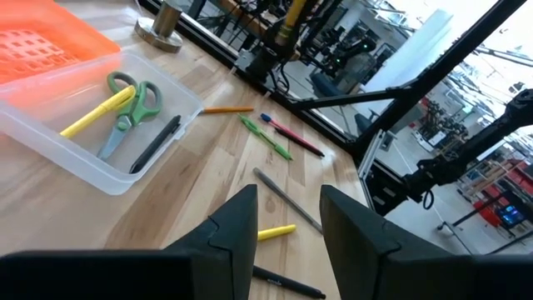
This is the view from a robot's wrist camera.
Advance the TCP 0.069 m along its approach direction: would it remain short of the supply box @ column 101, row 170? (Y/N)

Y

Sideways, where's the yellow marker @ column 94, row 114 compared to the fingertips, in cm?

20.1 cm to the left

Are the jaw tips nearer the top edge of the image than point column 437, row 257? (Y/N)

Y

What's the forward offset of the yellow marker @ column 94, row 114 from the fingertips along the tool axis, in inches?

roughly 7.5 in

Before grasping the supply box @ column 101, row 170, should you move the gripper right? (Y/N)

N

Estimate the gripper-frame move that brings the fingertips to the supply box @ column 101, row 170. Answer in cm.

15.3 cm to the left, 3.7 cm down, 11.2 cm forward

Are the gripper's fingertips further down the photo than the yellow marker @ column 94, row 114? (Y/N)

Y

